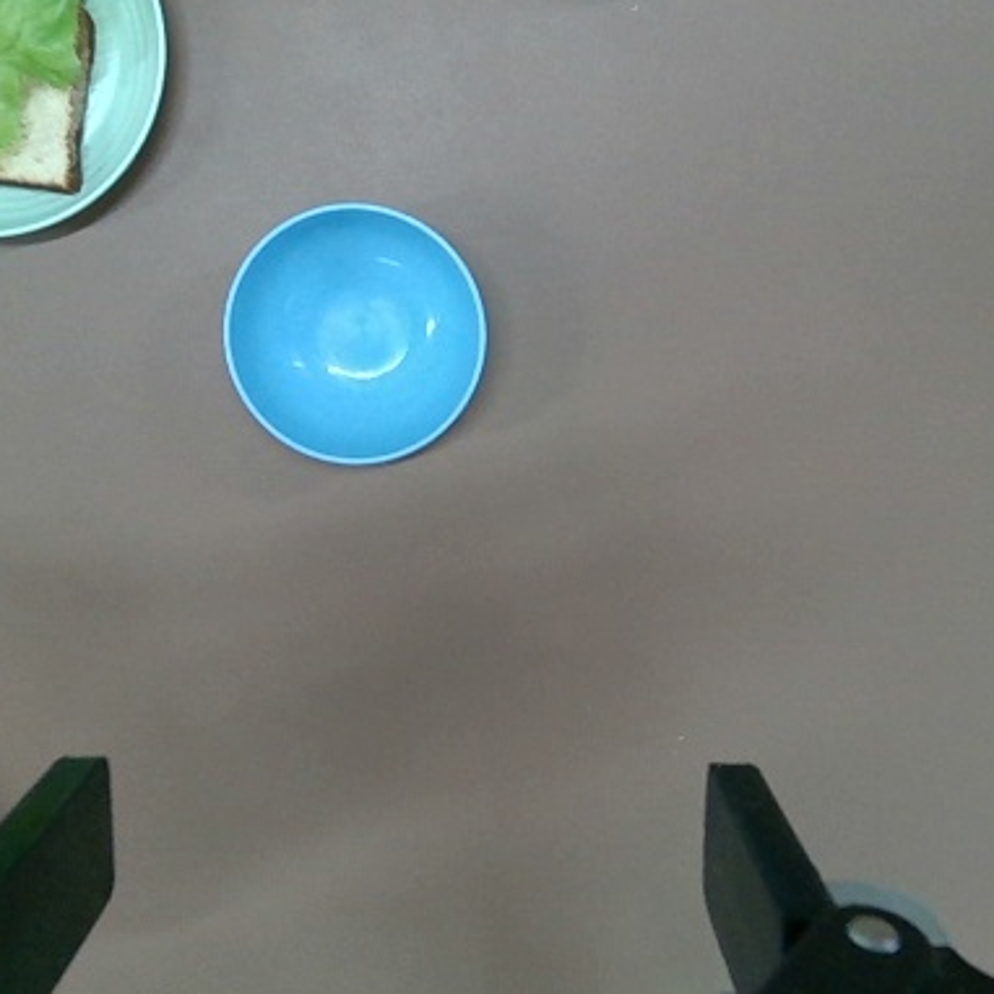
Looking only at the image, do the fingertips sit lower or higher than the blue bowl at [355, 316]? The fingertips are lower in the image.
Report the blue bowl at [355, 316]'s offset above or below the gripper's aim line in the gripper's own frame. Move 0.076 m up.
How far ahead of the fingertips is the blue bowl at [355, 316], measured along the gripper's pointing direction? Something like 0.402 m.
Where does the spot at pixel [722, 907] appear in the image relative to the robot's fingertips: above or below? In the image, the spot at pixel [722, 907] is below the robot's fingertips.
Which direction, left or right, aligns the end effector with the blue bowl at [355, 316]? It's left for the blue bowl at [355, 316].
